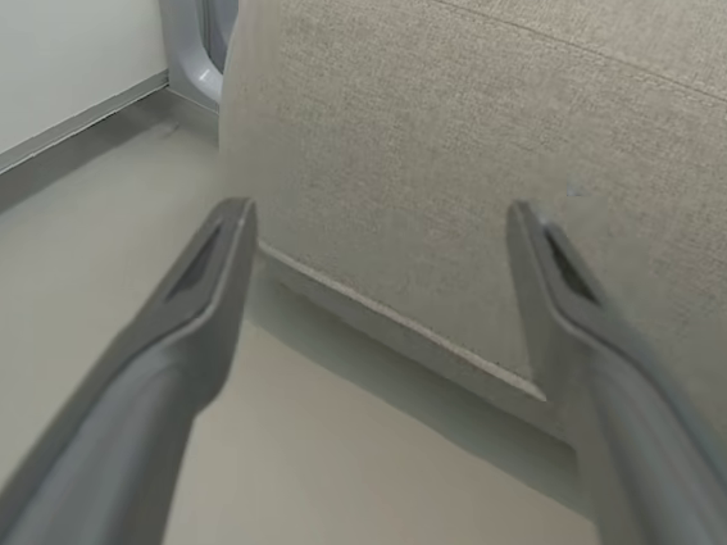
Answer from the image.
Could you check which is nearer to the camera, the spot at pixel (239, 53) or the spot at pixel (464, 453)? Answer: spot at pixel (239, 53)
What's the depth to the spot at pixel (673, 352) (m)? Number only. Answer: 0.336
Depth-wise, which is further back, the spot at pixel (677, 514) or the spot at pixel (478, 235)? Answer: spot at pixel (478, 235)
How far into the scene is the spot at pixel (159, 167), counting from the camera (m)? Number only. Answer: 0.674
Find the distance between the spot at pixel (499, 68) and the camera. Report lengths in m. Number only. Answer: 0.311
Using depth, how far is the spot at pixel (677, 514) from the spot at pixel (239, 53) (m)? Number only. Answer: 0.389
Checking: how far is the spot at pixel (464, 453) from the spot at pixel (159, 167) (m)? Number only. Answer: 0.428
